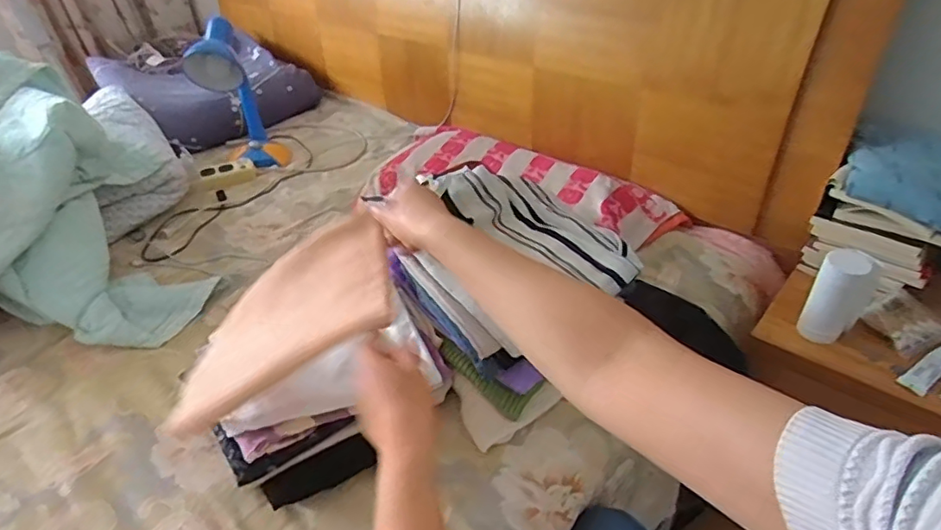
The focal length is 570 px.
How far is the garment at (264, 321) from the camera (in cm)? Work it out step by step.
Edges: (162, 425), (390, 283)
Actual size ≈ 30.8 cm
Size in pixels = √((390 − 162)² + (425 − 283)²) = 269 px
Depth = focal length × actual size / size in pixels = 570 × 30.8 / 269 = 65.3 cm
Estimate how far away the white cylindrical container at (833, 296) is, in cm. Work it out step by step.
Edges: (860, 250), (820, 344)
Actual size ≈ 14.2 cm
Size in pixels = √((860 − 820)² + (344 − 250)²) = 102 px
Depth = focal length × actual size / size in pixels = 570 × 14.2 / 102 = 79.4 cm
